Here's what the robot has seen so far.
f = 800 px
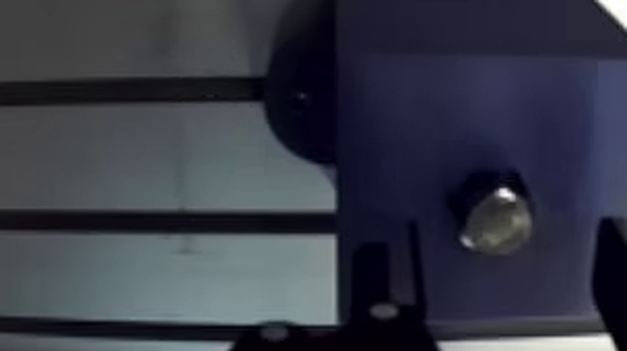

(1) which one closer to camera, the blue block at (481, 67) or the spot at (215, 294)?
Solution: The blue block at (481, 67).
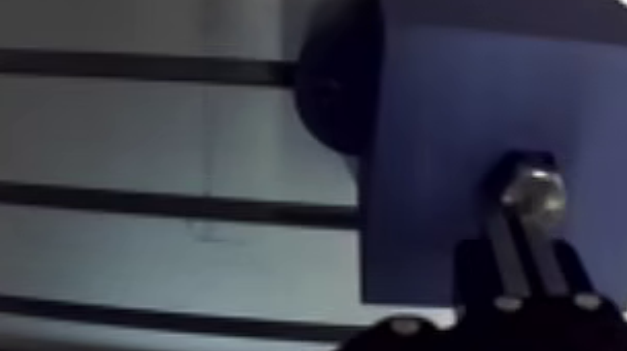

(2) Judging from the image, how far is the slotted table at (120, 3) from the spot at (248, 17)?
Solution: Roughly 42 mm.
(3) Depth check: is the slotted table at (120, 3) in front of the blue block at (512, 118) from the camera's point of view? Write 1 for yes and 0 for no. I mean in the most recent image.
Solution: 0
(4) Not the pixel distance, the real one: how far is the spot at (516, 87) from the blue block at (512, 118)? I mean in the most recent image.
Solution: Close to 8 mm.
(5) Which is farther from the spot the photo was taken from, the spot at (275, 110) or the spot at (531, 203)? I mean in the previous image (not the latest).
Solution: The farther one is the spot at (275, 110).
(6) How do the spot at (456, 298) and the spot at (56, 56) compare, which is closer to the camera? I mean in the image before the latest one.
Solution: It's the spot at (456, 298).
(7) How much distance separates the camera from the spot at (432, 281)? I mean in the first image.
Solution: Roughly 192 mm from the viewpoint.
